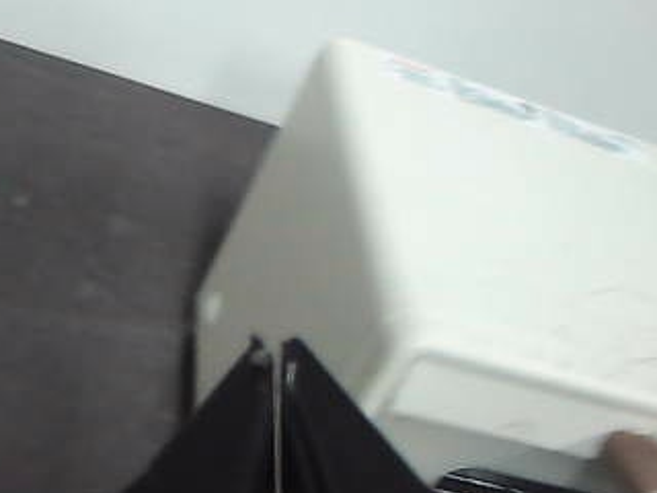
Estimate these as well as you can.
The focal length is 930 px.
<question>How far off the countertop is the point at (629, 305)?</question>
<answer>Approx. 20.4 cm.</answer>
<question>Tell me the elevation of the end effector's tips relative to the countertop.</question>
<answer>Approx. 27.6 cm.</answer>
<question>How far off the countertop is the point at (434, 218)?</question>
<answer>Approx. 20.3 cm.</answer>
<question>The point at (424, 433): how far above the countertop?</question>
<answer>Approx. 16.6 cm.</answer>
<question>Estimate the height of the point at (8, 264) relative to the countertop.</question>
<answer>Approx. 0.0 cm.</answer>
